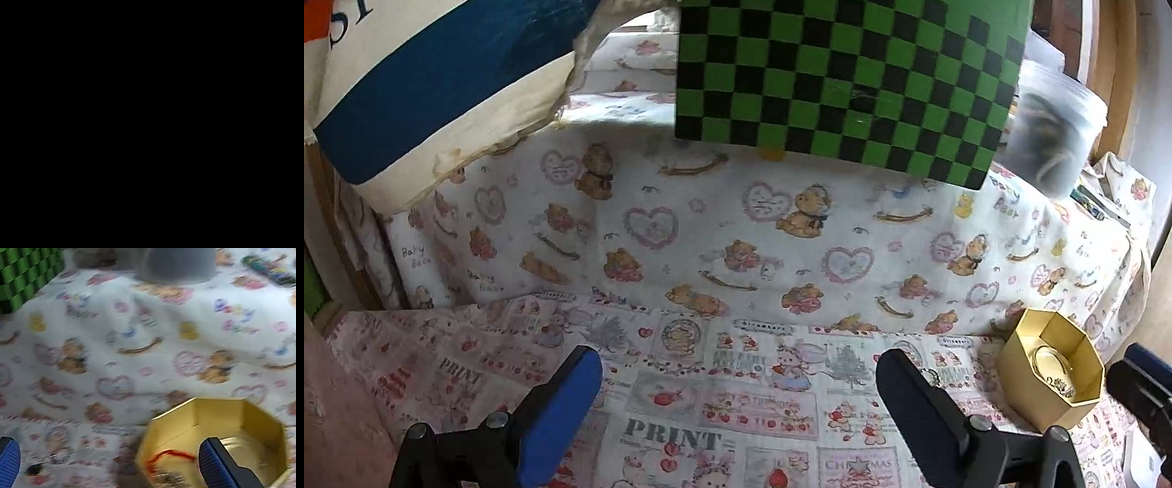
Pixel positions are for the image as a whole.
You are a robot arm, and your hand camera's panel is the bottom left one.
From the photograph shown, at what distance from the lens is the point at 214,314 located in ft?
0.678

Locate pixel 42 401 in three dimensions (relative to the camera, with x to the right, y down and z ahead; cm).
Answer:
(-11.7, 3.7, 28.5)

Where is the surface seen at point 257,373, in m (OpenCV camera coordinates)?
(0.103, 0.005, 0.238)

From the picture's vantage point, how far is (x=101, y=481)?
225 mm

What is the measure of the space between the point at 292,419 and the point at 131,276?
0.737 feet

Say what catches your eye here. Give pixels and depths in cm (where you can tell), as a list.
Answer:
- gold box (251, 431): 25.0 cm
- small ring (60, 458)

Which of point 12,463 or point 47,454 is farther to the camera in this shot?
point 47,454

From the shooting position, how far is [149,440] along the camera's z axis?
0.227m

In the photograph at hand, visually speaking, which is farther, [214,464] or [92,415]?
[92,415]

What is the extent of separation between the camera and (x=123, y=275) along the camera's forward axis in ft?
0.808

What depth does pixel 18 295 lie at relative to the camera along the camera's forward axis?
0.675ft

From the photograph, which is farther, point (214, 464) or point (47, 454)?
point (47, 454)

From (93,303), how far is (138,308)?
1.47 inches

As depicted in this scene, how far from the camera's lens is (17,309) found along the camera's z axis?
205mm

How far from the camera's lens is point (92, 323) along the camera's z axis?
0.738 feet

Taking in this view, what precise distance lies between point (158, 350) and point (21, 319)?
0.419 feet

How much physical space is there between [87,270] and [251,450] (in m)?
0.251

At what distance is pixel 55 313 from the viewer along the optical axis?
222 millimetres
